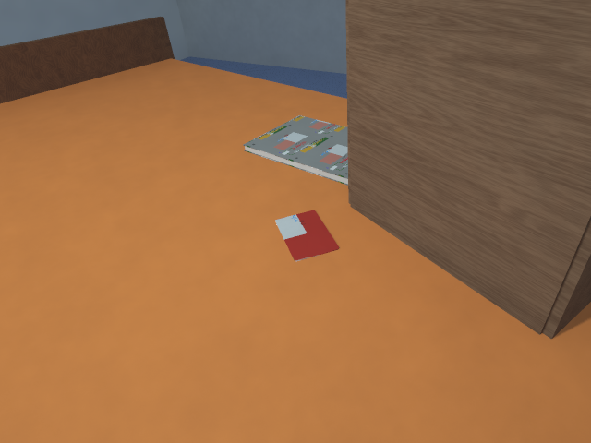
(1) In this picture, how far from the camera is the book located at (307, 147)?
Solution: 64.8 cm
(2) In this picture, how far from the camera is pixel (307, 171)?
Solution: 60.4 cm
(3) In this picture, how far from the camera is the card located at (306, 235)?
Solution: 47.7 cm
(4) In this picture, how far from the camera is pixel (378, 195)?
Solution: 45.8 cm
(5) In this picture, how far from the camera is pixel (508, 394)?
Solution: 29.4 cm
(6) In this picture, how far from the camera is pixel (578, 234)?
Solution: 27.0 cm
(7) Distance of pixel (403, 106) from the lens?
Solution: 37.0 cm
